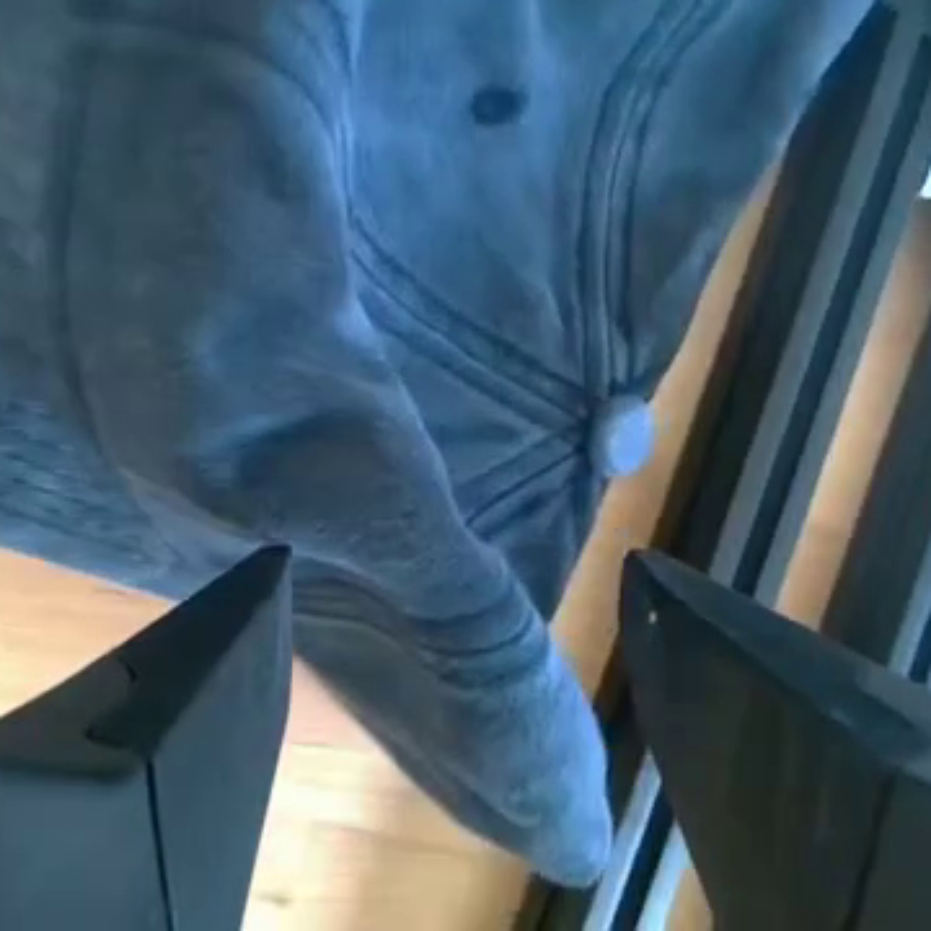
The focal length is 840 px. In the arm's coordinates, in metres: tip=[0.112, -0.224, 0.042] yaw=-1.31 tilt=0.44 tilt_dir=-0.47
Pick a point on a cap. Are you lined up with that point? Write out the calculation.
Cap: at (440, 606)
Spot straight below the gripper: (432, 594)
Offset right in the image ≈ 0.002 m
Offset up in the image ≈ -0.001 m
Image right, in the arm's axes = (cos(yaw), sin(yaw)) = (cos(-1.31), sin(-1.31)) = (0.258, -0.966)
Image up, in the arm's axes = (-sin(yaw), cos(yaw)) = (0.966, 0.258)
Move = offset right × image right + offset up × image up = 0.002 × (0.258, -0.966) + (-0.001) × (0.966, 0.258) = (0.000, -0.002) m
New position = tip + move = (0.112, -0.224) + (0.000, -0.002) = (0.112, -0.226) m
Length of the move = √(0.000² + (-0.002)²) = 0.002 m
Lined up (within 0.02 m)? 0.002 < 0.02, so yes
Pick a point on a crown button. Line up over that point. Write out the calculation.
Crown button: at (611, 443)
Spot straight below the gripper: (432, 594)
Offset right in the image ≈ 0.049 m
Offset up in the image ≈ 0.020 m
Image right, in the arm's axes = (cos(yaw), sin(yaw)) = (cos(-1.31), sin(-1.31)) = (0.258, -0.966)
Image up, in the arm's axes = (-sin(yaw), cos(yaw)) = (0.966, 0.258)
Move = offset right × image right + offset up × image up = 0.049 × (0.258, -0.966) + 0.020 × (0.966, 0.258) = (0.032, -0.042) m
New position = tip + move = (0.112, -0.224) + (0.032, -0.042) = (0.144, -0.266) m
Length of the move = √(0.032² + (-0.042)²) = 0.053 m
Lined up already (within 0.02 m)? 0.053 ≥ 0.02, so no
